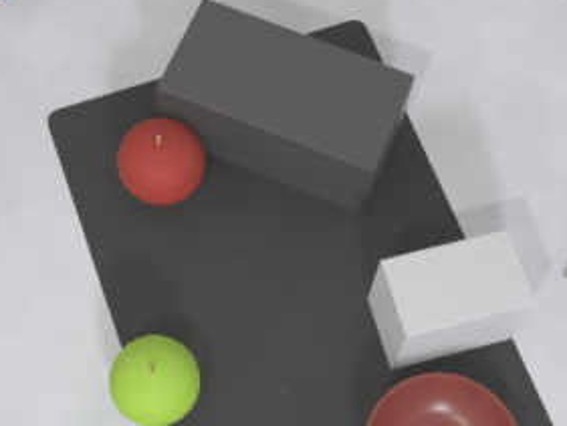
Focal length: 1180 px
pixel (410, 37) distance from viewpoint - 37 inches.
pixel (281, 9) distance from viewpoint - 37 inches.
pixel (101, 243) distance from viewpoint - 34 inches.
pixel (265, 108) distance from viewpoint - 33 inches.
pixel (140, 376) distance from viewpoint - 30 inches.
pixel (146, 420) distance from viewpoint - 30 inches.
